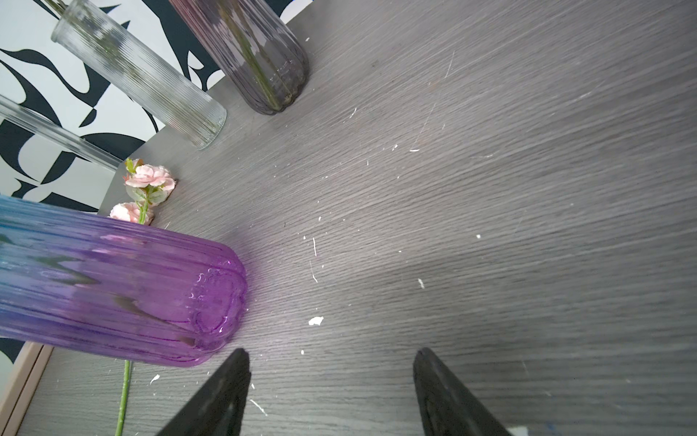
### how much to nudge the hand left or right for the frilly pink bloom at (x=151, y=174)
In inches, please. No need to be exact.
12 inches to the left

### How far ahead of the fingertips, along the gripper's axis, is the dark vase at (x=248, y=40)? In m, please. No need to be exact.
0.24 meters

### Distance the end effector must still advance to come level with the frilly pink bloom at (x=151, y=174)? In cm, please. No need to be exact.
33 centimeters

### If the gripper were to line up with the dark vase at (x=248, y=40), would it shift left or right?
left

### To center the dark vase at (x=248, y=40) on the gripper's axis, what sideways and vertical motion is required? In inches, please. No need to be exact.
4 inches to the left, then 5 inches up

